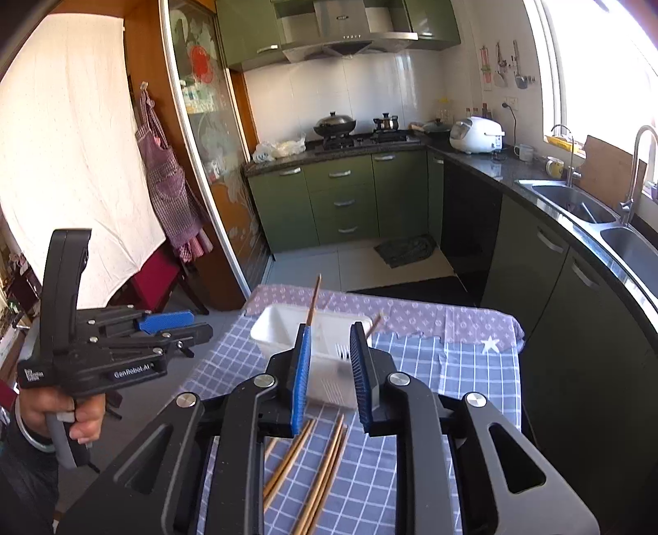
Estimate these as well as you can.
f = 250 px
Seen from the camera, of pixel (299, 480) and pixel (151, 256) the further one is pixel (151, 256).
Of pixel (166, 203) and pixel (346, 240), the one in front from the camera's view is pixel (166, 203).
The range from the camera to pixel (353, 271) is 1.83 m.
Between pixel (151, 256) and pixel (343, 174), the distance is 1.33 m.
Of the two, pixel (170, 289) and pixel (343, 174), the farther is pixel (343, 174).
